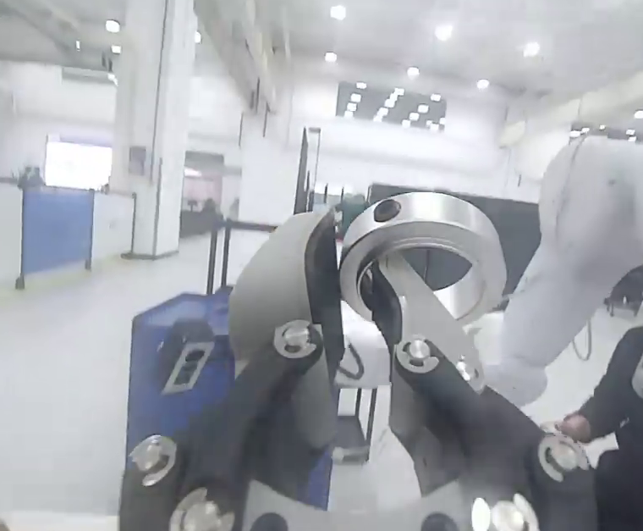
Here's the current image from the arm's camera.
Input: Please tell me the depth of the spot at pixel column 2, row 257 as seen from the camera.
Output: 4063 millimeters or so.
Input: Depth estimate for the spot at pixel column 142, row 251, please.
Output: The depth is 5821 millimeters.
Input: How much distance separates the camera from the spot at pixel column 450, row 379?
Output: That's 85 millimeters.
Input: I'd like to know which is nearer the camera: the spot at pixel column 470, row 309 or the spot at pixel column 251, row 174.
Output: That would be the spot at pixel column 470, row 309.
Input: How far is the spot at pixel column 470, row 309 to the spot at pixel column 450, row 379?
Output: Approximately 55 millimeters.
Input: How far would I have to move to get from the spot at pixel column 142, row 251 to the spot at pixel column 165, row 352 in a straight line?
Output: Roughly 5916 millimeters in a straight line.
